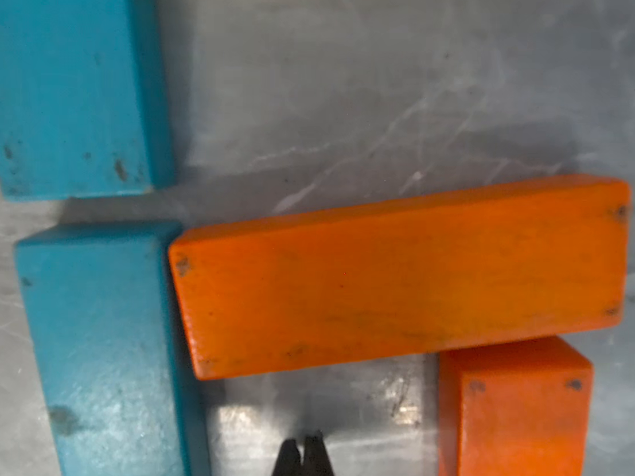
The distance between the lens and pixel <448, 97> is 8.5 centimetres.
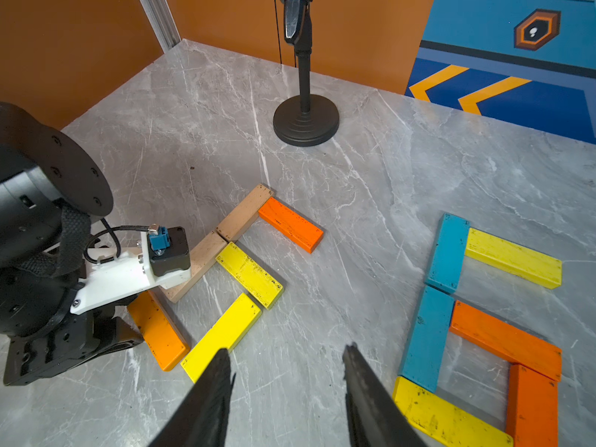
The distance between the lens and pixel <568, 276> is 29.1 centimetres.
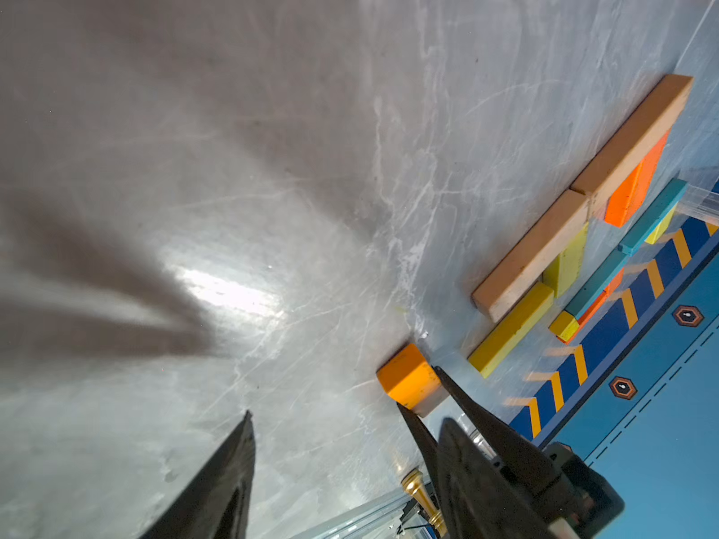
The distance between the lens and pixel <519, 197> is 16.7 centimetres.
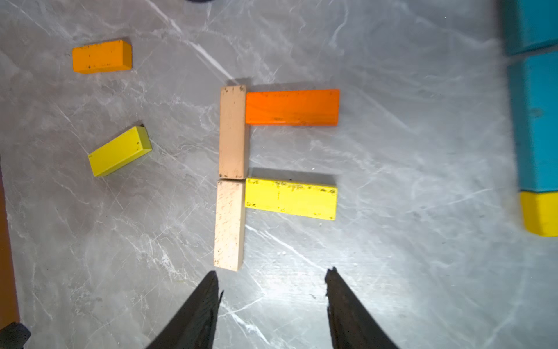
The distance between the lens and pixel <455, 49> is 16.2 centimetres.
